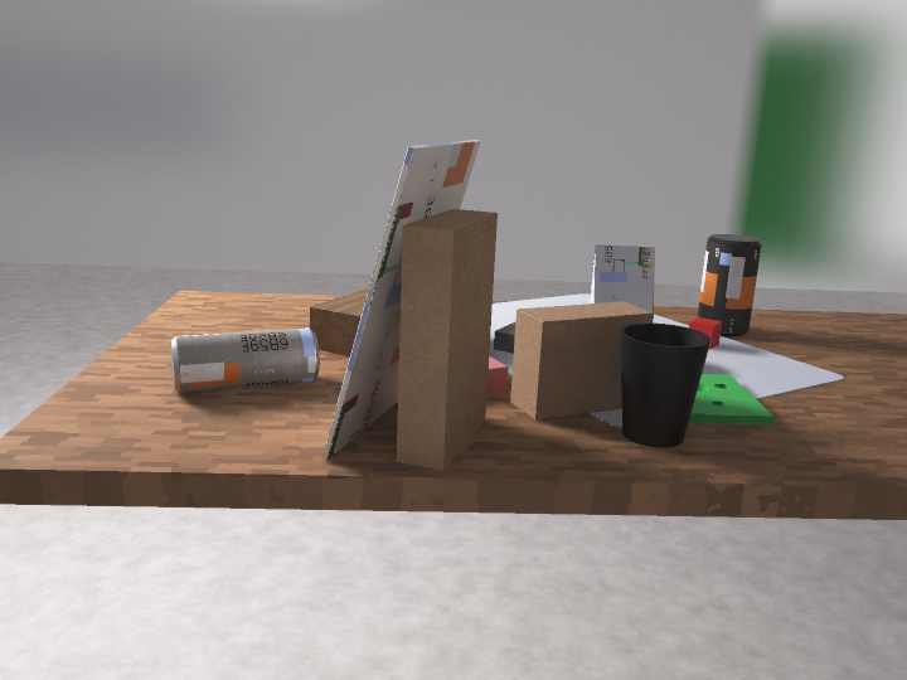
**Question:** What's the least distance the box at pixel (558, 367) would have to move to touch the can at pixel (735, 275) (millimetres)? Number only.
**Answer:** 284

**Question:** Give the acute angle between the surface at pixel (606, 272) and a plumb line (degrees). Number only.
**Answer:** 19

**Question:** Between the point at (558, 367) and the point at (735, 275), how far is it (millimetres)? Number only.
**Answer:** 400

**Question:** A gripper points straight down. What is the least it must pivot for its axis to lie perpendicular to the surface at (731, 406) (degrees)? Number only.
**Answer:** 1

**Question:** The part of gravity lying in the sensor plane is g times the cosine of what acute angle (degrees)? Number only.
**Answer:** 16

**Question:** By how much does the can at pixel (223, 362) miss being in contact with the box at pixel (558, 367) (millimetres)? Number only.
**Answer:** 187

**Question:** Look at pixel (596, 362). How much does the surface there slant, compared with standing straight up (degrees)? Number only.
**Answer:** 0

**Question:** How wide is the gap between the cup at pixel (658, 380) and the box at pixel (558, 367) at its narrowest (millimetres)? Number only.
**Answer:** 26

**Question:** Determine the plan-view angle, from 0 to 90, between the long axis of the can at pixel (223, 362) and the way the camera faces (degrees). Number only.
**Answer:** 67

